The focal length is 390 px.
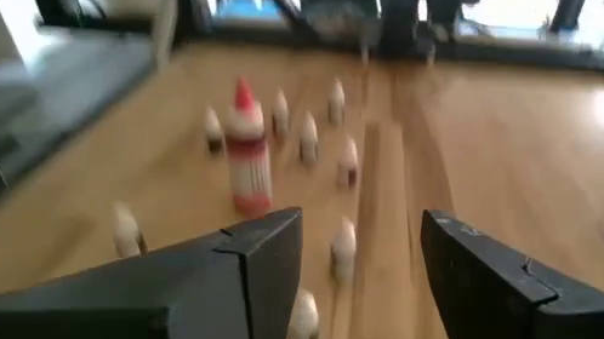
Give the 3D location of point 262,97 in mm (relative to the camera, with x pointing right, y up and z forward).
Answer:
(-51, 96, 524)

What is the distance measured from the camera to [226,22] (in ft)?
2.30

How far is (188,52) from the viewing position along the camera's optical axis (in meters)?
0.65

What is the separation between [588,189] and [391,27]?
38.2 cm

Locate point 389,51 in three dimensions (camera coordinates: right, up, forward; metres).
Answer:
(0.147, 0.196, 0.636)

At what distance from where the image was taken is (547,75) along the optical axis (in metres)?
0.59

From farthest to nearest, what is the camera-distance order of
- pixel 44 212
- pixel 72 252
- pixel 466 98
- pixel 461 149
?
1. pixel 466 98
2. pixel 461 149
3. pixel 44 212
4. pixel 72 252

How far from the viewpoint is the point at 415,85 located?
0.56 meters

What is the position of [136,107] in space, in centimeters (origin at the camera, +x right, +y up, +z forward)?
(-20.6, 7.8, 50.3)

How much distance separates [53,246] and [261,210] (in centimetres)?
16.4

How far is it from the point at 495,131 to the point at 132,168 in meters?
0.41

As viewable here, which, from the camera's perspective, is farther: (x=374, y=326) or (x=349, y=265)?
(x=349, y=265)

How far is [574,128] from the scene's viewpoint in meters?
0.46

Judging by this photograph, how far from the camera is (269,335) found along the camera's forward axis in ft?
0.24

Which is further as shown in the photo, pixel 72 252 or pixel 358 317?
pixel 72 252

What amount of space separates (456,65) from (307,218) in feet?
1.39

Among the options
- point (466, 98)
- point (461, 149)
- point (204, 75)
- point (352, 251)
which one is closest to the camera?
point (352, 251)

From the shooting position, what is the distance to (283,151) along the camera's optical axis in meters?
0.42

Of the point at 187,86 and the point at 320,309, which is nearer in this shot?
the point at 320,309

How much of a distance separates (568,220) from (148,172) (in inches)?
15.72

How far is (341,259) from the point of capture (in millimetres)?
285

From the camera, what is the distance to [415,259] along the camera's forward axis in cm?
30.7

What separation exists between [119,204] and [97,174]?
5.5 cm
